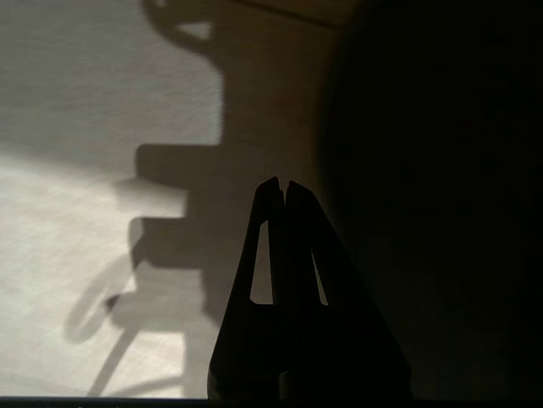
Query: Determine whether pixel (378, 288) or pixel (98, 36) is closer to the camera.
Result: Pixel (98, 36)
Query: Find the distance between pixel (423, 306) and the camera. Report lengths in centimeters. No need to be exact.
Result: Approximately 15 centimetres
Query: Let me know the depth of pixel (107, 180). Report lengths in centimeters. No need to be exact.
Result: Approximately 15 centimetres
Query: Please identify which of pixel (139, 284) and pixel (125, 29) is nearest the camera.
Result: Pixel (125, 29)
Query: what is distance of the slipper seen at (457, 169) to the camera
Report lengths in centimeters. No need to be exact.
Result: Approximately 14 centimetres
